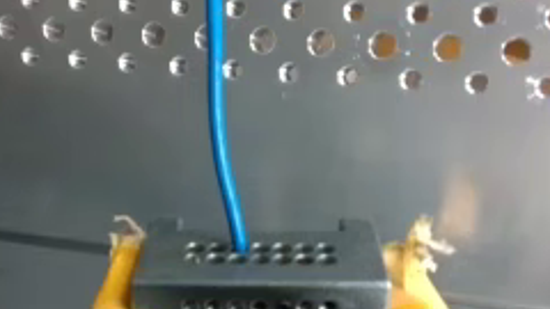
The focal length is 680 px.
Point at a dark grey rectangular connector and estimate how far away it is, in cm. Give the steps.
Location: (308, 280)
Opposite edges: (136, 274), (383, 274)
Span in the image = 383 - 136 = 247 px
Actual span ≈ 4.5 cm
Distance from the camera = focal length × actual span / span in the image = 680 × 4.5 / 247 = 12.4 cm
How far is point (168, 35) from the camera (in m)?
0.245
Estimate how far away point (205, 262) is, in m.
0.127
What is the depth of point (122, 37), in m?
0.251
